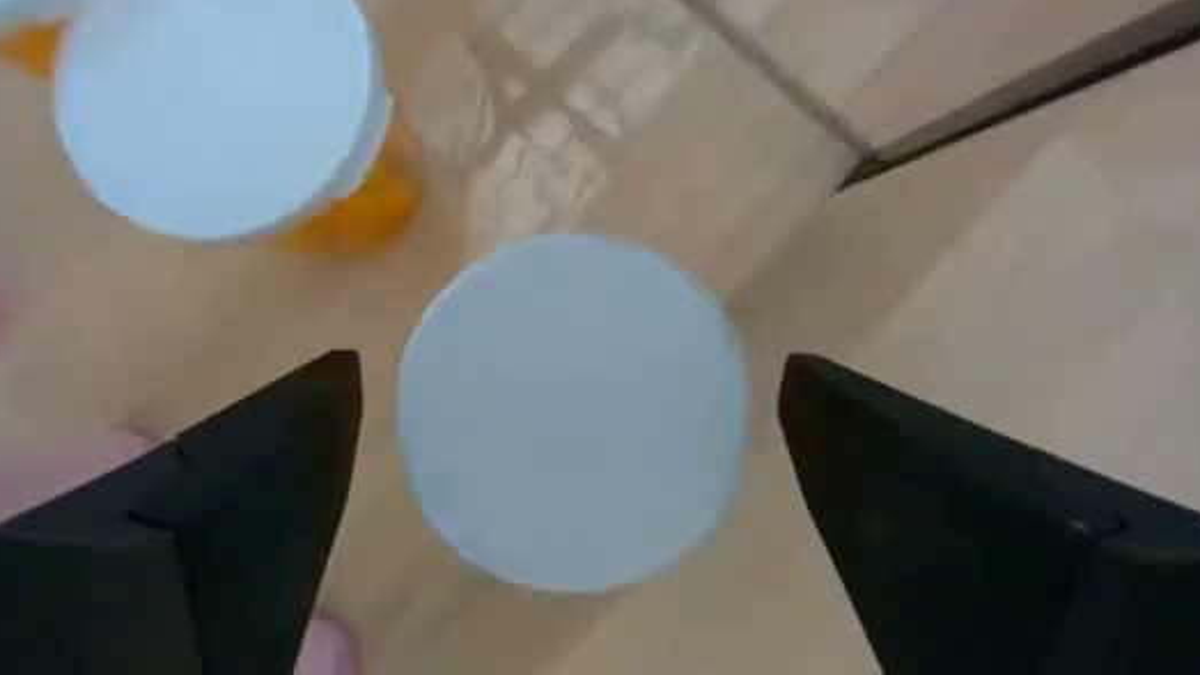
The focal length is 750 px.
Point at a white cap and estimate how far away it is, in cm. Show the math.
Pixel: (223, 99)
Edges: (69, 156), (359, 12)
Size in the image = sqrt((359 - 69)**2 + (156 - 12)**2) = 324 px
Physical size ~ 4.5 cm
Distance from the camera = focal length * physical size / size in the image = 750 * 4.5 / 324 = 10.4 cm
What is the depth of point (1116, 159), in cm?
20.6
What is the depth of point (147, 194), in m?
0.102
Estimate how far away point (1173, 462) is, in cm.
19.8
